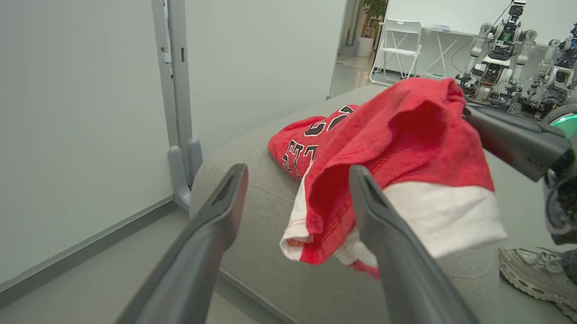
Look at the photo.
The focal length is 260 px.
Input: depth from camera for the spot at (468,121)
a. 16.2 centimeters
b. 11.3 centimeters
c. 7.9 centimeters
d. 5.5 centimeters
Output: a
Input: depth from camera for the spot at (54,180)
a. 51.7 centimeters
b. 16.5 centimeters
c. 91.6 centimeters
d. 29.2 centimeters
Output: a
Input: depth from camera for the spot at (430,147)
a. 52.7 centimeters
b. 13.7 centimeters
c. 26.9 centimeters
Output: b
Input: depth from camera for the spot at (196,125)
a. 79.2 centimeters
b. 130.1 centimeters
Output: a
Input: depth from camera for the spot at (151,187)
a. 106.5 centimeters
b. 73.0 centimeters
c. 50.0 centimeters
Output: b
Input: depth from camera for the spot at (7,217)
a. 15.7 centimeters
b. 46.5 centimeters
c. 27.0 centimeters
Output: b
